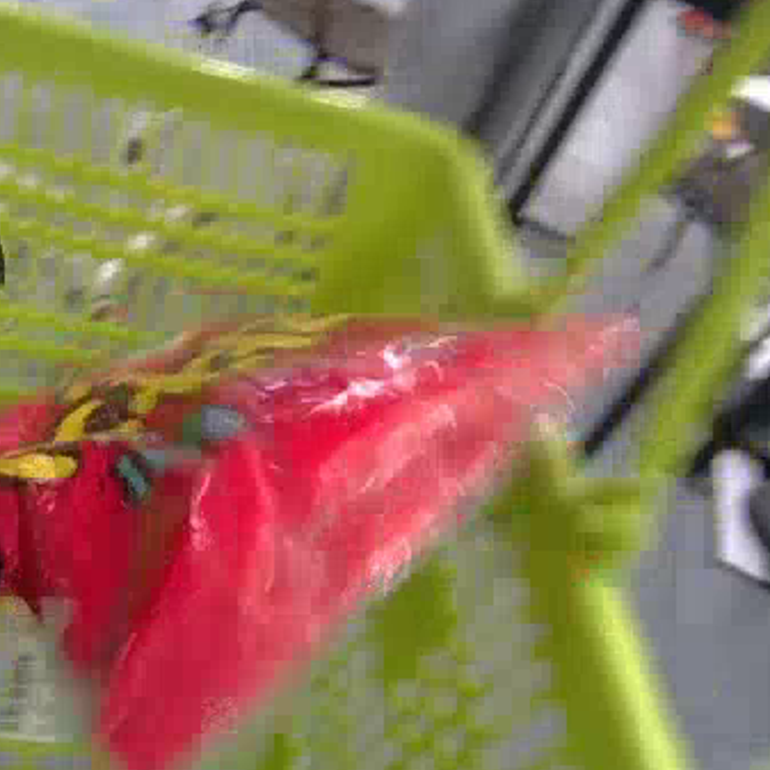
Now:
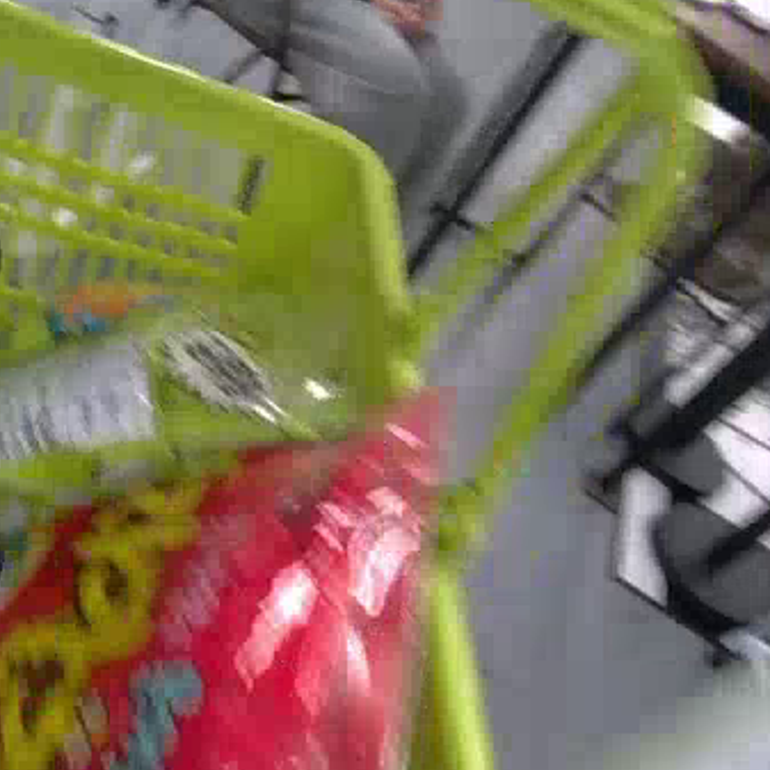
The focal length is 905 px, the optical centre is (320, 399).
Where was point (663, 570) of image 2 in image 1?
[766, 548]
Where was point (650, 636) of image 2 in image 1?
[760, 619]
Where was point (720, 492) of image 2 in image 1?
out of view
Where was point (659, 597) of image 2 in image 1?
[765, 576]
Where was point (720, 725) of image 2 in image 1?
out of view
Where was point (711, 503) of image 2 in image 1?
out of view
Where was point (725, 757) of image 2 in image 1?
out of view
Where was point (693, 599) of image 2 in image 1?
out of view
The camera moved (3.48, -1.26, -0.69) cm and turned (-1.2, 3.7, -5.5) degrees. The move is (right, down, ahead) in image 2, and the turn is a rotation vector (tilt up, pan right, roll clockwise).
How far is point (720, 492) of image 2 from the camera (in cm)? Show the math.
Same point in image 1: out of view, so can't triangulate
Depth by eye ~ 221.8 cm
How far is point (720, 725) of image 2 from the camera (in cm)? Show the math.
Same point in image 1: out of view, so can't triangulate
Depth by eye ~ 20.9 cm
